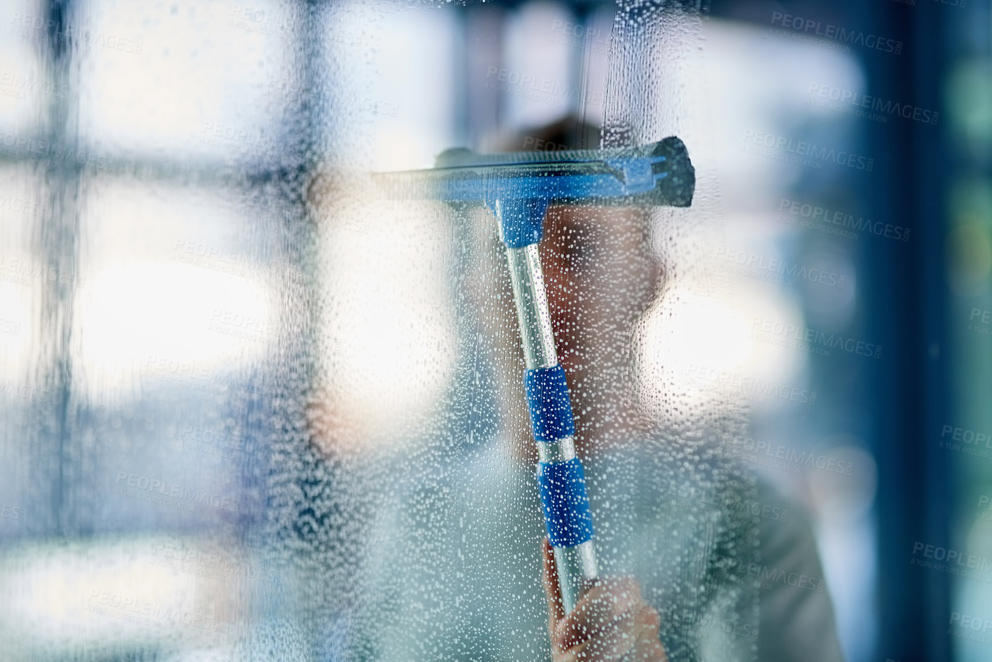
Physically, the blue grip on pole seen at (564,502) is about 5.7 centimetres in length.
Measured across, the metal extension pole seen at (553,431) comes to 2.4 centimetres.
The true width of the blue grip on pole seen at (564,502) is 3.0 centimetres.
